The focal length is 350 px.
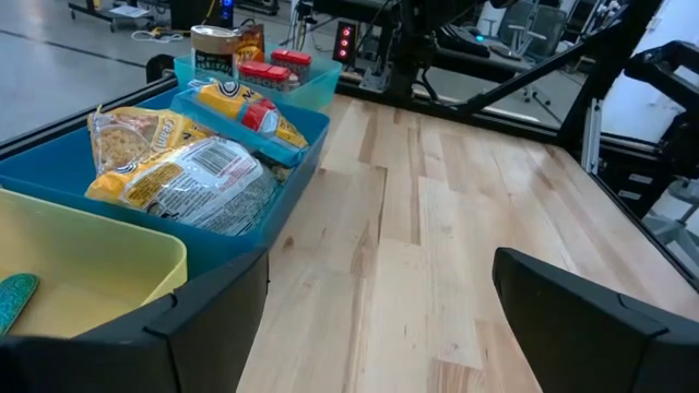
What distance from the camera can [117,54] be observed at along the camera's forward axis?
3127 mm

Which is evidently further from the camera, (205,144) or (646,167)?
(646,167)

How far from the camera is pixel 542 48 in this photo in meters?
4.767

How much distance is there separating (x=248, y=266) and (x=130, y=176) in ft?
0.603

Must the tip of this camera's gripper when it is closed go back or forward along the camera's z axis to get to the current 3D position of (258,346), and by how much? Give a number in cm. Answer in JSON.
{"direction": "forward", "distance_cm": 12.9}

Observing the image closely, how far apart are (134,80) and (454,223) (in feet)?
10.162

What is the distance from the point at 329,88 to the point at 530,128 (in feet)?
1.381

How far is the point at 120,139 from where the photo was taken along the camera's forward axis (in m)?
0.283

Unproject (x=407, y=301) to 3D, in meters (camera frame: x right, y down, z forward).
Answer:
(0.046, 0.086, 0.298)

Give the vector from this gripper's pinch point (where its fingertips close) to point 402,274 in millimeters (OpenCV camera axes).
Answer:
(35, 49, 215)

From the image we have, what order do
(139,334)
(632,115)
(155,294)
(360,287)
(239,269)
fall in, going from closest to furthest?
(139,334), (239,269), (155,294), (360,287), (632,115)

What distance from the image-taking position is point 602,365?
0.067 m

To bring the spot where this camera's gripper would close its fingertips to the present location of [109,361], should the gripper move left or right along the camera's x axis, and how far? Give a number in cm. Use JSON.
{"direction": "left", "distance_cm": 4.2}

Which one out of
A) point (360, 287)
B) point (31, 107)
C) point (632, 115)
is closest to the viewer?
point (360, 287)

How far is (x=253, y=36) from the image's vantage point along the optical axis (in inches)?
22.23

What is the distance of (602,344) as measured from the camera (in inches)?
2.63

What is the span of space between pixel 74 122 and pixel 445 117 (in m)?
0.609

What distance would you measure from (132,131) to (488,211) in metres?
0.397

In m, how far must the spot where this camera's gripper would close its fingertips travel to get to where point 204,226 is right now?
0.173

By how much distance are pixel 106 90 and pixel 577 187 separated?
116.67 inches

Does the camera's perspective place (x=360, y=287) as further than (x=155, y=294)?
Yes

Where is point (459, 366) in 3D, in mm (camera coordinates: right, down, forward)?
(78, 121, 256)

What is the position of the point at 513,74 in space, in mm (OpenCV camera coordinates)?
(506, -393, 1106)

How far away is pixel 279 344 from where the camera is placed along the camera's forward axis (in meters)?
0.243

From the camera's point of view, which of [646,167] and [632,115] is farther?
[632,115]

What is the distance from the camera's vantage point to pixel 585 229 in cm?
46.0

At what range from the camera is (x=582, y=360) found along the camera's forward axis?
72 millimetres
